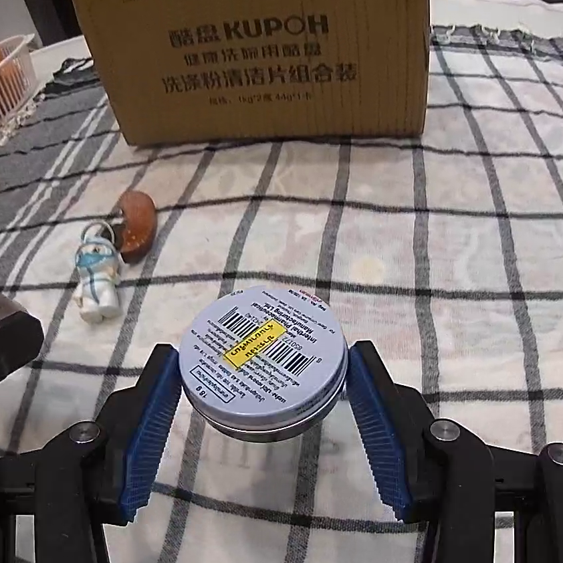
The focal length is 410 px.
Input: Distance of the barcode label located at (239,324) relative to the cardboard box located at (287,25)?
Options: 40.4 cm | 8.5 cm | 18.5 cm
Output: 18.5 cm
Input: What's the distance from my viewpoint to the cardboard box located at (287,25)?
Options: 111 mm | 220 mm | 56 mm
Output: 220 mm
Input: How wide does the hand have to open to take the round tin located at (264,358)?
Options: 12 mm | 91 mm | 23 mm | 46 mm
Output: 46 mm
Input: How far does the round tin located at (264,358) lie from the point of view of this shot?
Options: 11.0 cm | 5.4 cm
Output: 11.0 cm
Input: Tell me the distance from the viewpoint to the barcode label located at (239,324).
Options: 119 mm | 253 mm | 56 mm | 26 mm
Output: 119 mm
